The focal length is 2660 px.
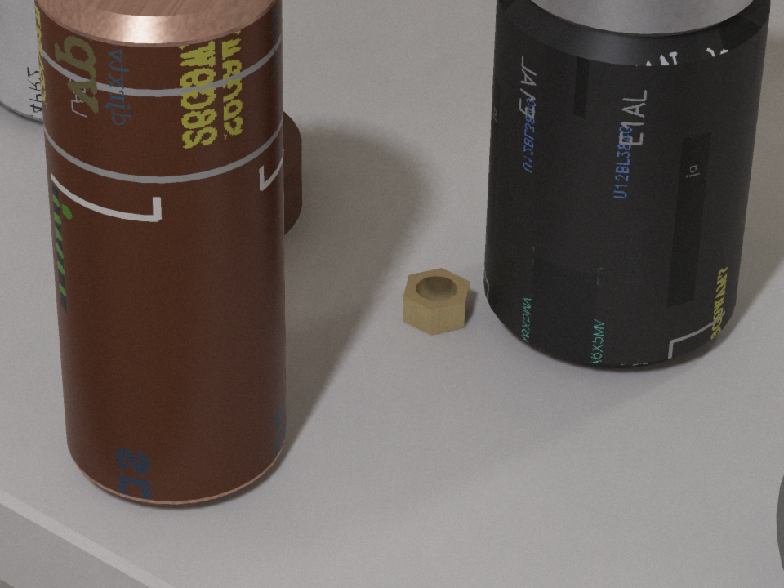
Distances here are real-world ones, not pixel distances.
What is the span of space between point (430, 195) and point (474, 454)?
11.1 centimetres

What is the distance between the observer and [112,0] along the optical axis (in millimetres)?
554

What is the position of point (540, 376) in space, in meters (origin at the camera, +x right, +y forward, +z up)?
(0.037, 0.670, -0.021)

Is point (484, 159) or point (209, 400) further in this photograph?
point (484, 159)

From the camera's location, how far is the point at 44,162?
0.744 metres

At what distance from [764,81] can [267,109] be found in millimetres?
252

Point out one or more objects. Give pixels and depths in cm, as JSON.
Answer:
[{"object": "nut", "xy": [436, 301], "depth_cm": 68.1}]

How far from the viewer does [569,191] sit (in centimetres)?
63.8

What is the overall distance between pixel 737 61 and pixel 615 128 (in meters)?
0.033

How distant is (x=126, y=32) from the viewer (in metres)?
0.548

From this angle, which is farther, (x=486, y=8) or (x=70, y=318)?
(x=486, y=8)

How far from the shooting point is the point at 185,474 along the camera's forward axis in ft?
2.028

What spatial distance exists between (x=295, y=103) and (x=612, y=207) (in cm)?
16.0

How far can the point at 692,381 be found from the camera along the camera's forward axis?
0.670m

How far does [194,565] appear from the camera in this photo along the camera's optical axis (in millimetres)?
612

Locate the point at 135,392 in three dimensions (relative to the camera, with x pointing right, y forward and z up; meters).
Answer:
(-0.058, 0.604, -0.022)

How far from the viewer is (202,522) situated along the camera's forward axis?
2.048 feet

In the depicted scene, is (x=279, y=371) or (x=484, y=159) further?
(x=484, y=159)
